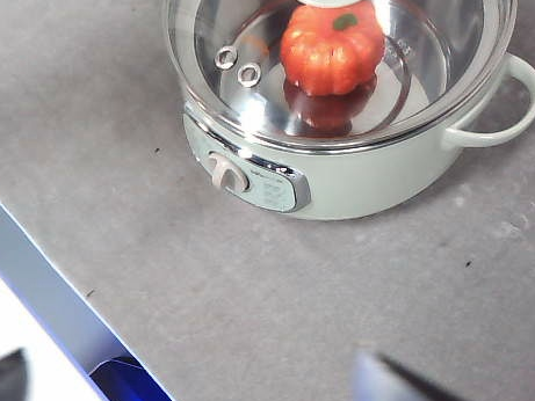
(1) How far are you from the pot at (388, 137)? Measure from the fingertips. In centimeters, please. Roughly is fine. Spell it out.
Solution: Twenty-six centimetres
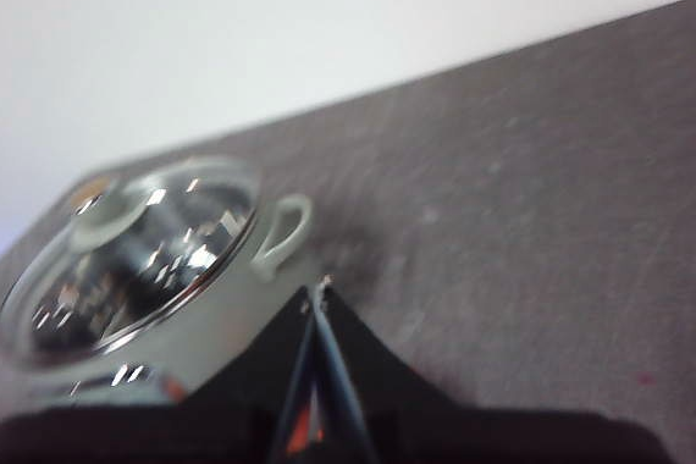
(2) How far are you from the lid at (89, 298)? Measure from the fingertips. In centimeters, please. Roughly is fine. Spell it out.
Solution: Forty-five centimetres
